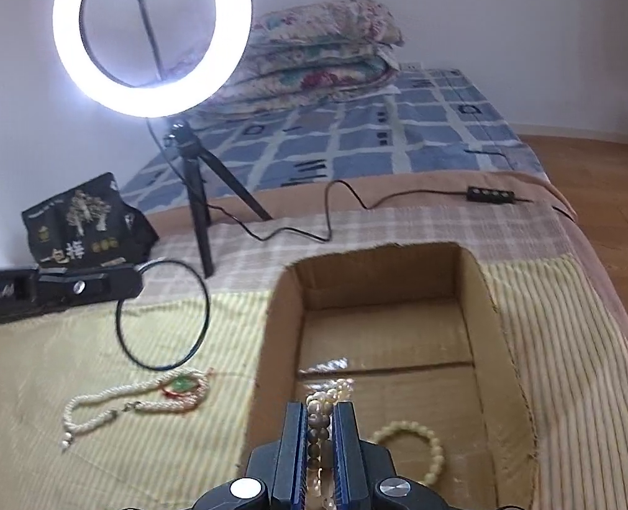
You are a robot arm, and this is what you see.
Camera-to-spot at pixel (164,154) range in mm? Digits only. 1121
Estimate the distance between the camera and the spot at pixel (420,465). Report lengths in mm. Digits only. 232
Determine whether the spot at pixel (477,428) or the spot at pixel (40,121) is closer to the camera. spot at pixel (477,428)
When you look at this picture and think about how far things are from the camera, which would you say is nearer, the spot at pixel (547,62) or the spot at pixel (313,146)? spot at pixel (313,146)
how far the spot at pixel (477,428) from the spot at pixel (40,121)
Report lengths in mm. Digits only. 994
